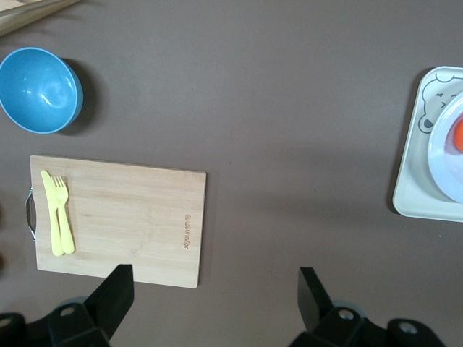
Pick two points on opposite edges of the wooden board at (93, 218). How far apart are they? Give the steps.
Actual span ≈ 32.3 cm
Edges: (36, 213), (201, 230)
Span in pixels = √((201 − 36)² + (230 − 213)²) = 166 px
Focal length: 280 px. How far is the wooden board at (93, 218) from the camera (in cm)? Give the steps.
Distance from the camera = focal length × actual span / span in pixels = 280 × 32.3 / 166 = 54.5 cm
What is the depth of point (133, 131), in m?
0.513
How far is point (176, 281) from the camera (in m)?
0.562
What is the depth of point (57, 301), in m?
0.596
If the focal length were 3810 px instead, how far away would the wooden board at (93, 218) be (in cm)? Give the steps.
Distance from the camera = focal length × actual span / span in pixels = 3810 × 32.3 / 166 = 741.3 cm
